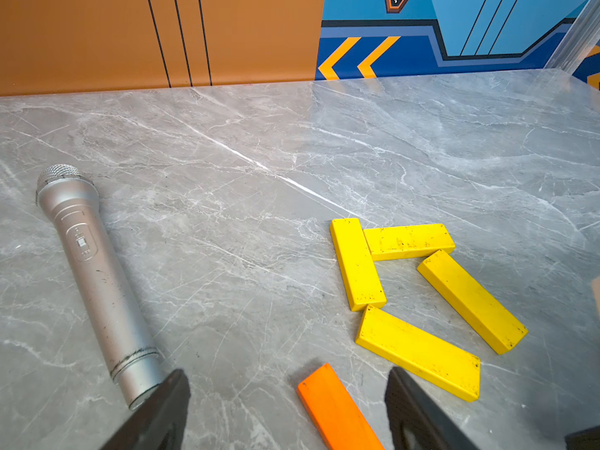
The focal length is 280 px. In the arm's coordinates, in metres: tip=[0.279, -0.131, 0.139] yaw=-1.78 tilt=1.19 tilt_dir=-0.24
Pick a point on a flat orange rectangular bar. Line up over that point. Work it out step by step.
Flat orange rectangular bar: at (346, 425)
Going straight down, the gripper lands at: (273, 434)
Gap right in the image ≈ 0.049 m
Gap up in the image ≈ 0.004 m
Image right, in the arm's axes = (cos(yaw), sin(yaw)) = (cos(-1.78), sin(-1.78)) = (-0.208, -0.978)
Image up, in the arm's axes = (-sin(yaw), cos(yaw)) = (0.978, -0.208)
Move = gap right · image right + gap up · image up = 0.049 · (-0.208, -0.978) + 0.004 · (0.978, -0.208) = (-0.006, -0.049) m
Target = tip + move = (0.279, -0.131) + (-0.006, -0.049) = (0.273, -0.180) m
Length of the move = √((-0.006)² + (-0.049)²) = 0.049 m
Already lined up (within 0.02 m)? 0.049 ≥ 0.02, so no
